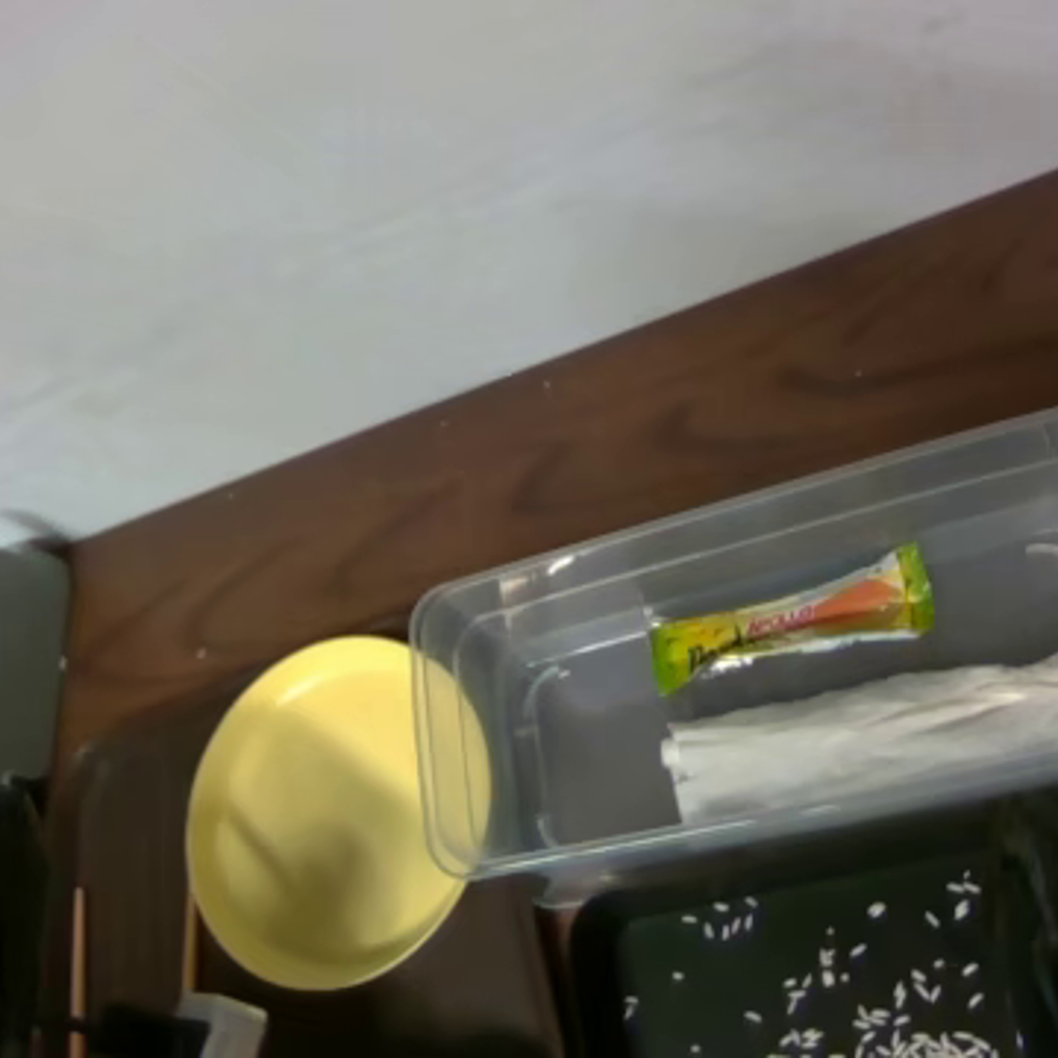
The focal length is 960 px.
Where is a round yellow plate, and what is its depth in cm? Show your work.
Location: (324, 894)
Edges: (275, 668), (350, 983)
Apparent span = √((350 - 275)² + (983 - 668)²) = 324 px
True span ≈ 17.9 cm
Distance = focal length × true span / apparent span = 960 × 17.9 / 324 = 53.0 cm
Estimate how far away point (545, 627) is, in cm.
50.1
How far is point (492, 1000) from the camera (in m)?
0.456
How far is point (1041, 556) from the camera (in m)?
0.448
